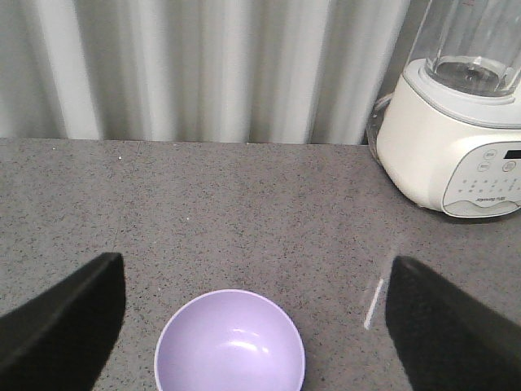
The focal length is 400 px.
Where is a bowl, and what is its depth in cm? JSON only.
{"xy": [229, 344], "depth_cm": 41.4}
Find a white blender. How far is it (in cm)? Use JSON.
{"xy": [461, 123], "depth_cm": 51.5}
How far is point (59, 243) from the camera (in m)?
0.524
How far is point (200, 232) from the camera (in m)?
0.556
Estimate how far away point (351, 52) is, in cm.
68.9
